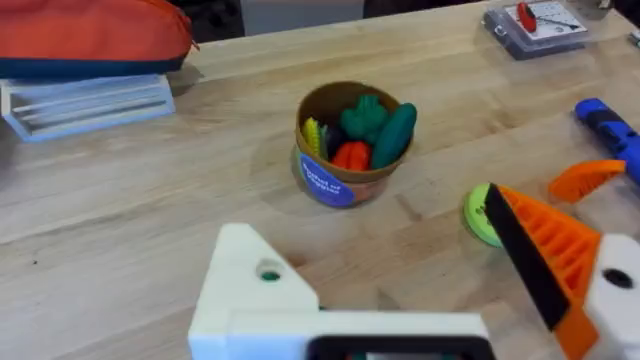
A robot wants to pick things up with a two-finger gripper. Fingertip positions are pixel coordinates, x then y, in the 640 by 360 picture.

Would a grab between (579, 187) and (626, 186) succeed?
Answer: No

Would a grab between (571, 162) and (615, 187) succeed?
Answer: Yes

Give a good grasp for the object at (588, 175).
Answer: [[573, 158], [614, 188]]

